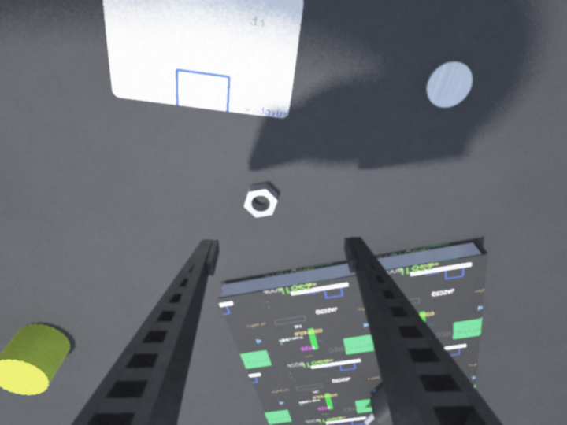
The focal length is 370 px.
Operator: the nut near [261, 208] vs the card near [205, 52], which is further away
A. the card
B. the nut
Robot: B
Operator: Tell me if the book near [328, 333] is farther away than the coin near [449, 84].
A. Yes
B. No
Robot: A
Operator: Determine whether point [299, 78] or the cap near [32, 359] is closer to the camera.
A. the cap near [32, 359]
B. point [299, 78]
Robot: B
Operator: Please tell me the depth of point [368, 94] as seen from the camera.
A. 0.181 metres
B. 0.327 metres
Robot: A
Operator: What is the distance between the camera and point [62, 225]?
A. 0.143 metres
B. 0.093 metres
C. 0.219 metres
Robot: C
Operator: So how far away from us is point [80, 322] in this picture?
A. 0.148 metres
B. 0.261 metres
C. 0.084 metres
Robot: B
